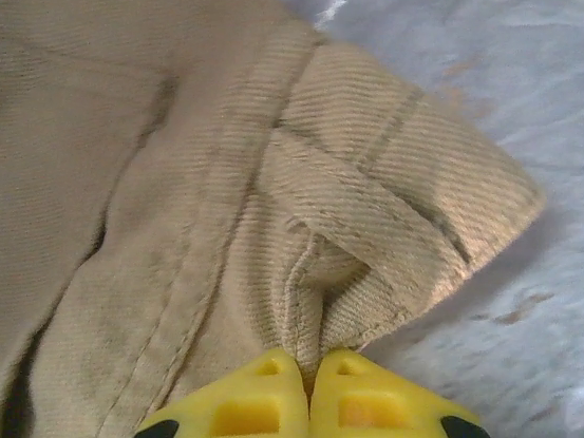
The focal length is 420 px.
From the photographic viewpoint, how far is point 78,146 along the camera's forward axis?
12.7 centimetres

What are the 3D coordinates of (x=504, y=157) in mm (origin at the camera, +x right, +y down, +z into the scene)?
(41, -12, 78)

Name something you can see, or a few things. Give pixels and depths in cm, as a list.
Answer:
- trousers (167, 176): 10.8 cm

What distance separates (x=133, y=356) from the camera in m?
0.110

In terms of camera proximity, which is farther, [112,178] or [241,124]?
[112,178]

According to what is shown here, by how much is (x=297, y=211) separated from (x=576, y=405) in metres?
0.070

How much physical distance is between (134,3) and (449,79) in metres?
0.091

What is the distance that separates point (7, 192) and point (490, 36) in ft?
0.481

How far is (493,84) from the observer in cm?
9.0

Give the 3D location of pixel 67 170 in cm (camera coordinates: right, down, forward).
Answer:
(-7.0, -1.5, 12.9)

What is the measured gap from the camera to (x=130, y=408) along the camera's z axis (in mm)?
110

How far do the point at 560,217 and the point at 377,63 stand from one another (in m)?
0.050

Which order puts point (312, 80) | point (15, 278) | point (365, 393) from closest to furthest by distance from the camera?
point (365, 393)
point (312, 80)
point (15, 278)

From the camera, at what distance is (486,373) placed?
0.089 m

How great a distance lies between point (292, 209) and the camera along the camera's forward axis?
90 millimetres

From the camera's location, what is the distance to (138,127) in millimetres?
119

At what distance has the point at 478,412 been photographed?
0.090 m

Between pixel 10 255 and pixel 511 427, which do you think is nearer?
pixel 511 427
